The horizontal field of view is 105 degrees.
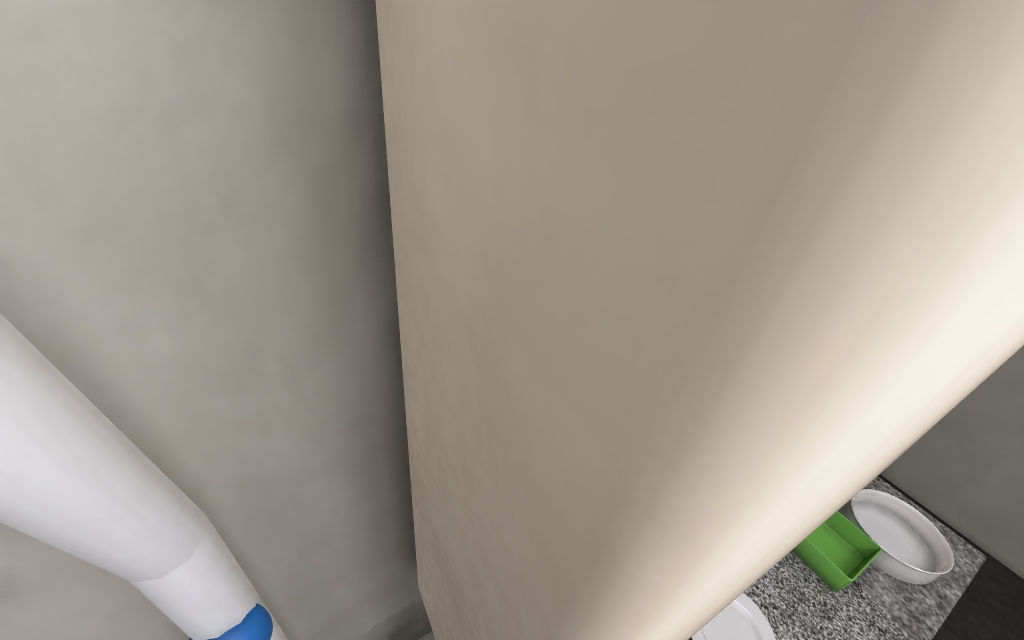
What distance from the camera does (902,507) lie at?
151.1 centimetres

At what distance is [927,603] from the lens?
1.29m

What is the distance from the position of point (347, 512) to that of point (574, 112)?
720 millimetres

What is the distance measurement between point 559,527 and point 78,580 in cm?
64.5

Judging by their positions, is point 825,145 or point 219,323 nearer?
point 825,145

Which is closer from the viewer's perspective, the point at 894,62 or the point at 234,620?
the point at 894,62

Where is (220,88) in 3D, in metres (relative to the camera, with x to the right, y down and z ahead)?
(-0.218, -0.173, 0.295)

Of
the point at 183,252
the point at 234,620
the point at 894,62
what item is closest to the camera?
the point at 894,62

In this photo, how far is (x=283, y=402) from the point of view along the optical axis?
0.48 m

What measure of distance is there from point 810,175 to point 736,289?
0.090 ft

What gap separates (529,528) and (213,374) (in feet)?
1.24

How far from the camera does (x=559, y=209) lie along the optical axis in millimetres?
143

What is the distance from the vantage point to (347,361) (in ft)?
1.60

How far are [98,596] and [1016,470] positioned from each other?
3811 mm

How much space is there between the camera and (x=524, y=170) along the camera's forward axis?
6.18 inches

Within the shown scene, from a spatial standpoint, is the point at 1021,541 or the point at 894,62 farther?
the point at 1021,541

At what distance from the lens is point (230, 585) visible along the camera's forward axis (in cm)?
43.6

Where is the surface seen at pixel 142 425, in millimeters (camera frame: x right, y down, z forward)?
(-381, 109, 408)

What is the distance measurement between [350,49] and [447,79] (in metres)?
0.18

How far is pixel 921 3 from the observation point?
0.198 feet

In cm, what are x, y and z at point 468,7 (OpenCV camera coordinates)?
(-1.8, -13.3, 16.8)

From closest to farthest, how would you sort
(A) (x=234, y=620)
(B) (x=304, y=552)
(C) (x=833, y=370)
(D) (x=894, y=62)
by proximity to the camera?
(D) (x=894, y=62) → (C) (x=833, y=370) → (A) (x=234, y=620) → (B) (x=304, y=552)

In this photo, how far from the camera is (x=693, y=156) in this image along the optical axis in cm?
9.4
